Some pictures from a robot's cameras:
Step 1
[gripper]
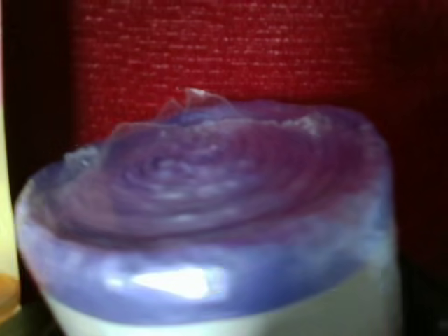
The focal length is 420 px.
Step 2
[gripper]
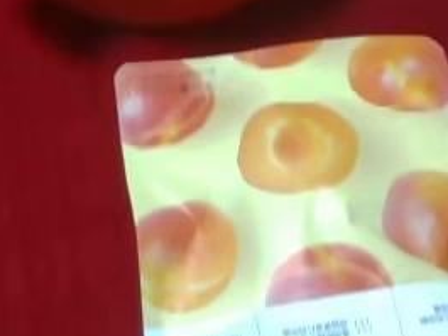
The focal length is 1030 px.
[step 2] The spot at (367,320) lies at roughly 375mm from the camera.
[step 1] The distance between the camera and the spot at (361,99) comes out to 111mm.
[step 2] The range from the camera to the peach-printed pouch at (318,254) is 384mm.
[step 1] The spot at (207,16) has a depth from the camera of 102mm.
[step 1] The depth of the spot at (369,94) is 111mm.
